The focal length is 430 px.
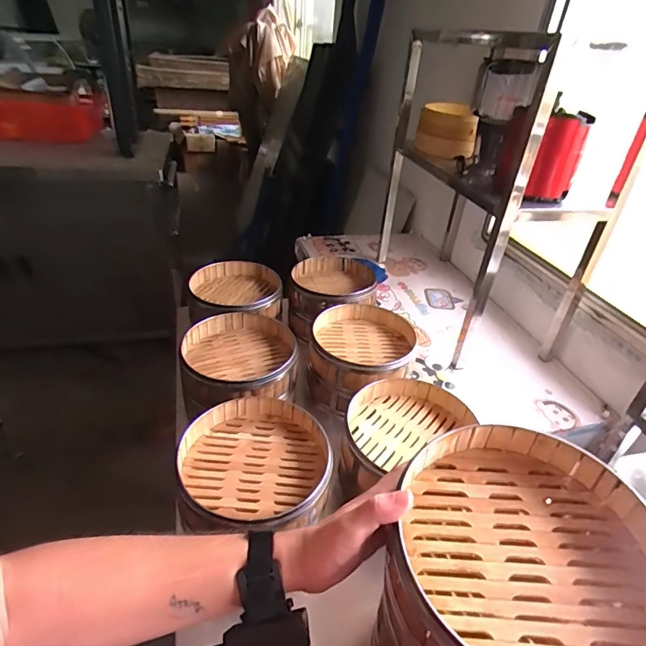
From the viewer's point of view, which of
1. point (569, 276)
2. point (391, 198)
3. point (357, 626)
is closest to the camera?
point (357, 626)

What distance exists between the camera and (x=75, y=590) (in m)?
0.338

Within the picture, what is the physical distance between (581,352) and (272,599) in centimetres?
122.4

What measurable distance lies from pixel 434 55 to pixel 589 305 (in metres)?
0.919

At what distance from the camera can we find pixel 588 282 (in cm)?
116.6

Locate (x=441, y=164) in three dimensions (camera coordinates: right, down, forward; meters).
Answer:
(0.354, -0.474, 1.282)

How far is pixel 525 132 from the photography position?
899mm

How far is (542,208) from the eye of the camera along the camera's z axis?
3.371ft

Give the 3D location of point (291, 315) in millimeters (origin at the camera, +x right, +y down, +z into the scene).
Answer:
(-81, -20, 1079)

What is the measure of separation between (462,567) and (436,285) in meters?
1.382

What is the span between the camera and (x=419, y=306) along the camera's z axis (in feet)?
5.132

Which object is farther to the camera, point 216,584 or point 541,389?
point 541,389

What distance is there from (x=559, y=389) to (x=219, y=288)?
96.5 centimetres

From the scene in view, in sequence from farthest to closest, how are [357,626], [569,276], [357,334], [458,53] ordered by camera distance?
[458,53]
[569,276]
[357,334]
[357,626]

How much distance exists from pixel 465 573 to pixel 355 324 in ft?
2.078

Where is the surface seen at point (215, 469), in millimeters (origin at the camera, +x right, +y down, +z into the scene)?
(-153, 208, 612)

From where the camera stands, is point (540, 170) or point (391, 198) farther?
point (391, 198)

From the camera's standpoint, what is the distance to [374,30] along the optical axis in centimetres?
231.8

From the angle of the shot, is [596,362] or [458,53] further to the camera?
[458,53]

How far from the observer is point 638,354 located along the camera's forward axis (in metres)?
1.120

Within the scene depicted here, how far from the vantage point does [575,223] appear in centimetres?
108.0

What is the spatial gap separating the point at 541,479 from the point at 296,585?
24.9cm

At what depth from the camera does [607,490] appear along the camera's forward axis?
39.8 cm
